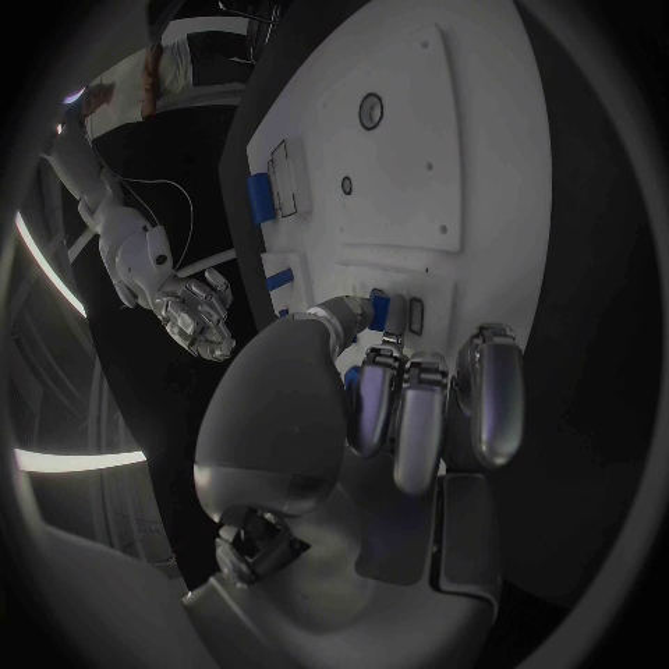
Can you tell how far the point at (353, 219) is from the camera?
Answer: 6 inches.
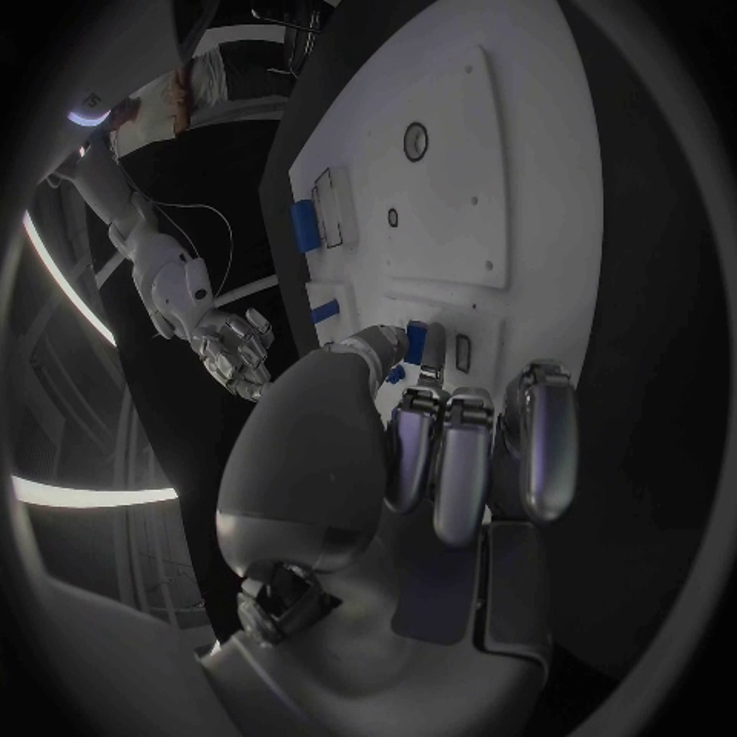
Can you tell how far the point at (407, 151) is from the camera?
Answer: 5 inches.
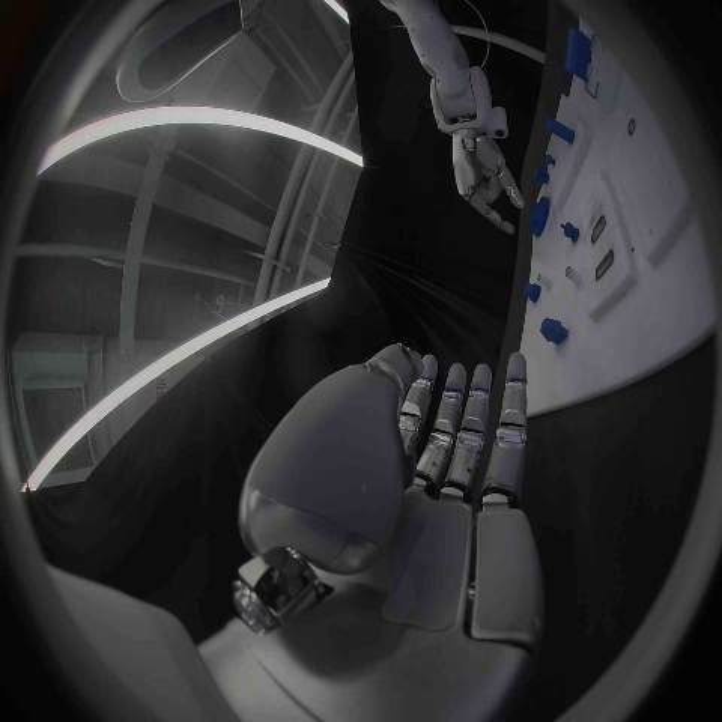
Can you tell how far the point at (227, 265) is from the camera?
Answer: 83 inches.
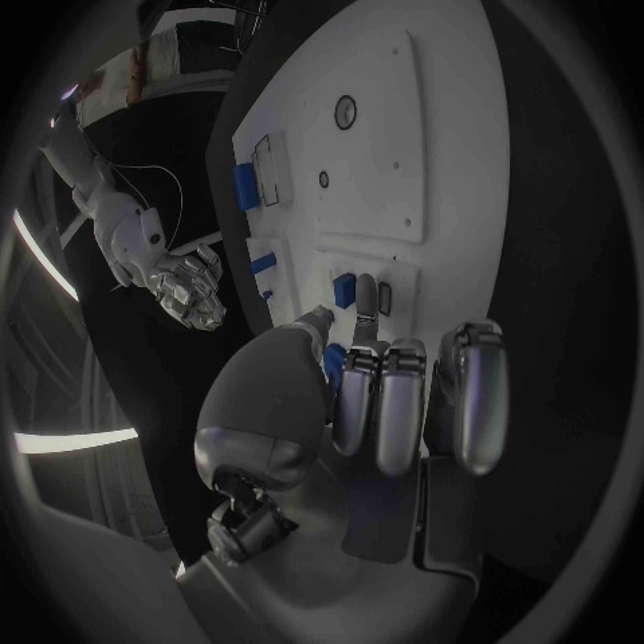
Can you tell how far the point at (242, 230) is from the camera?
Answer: 15 inches.
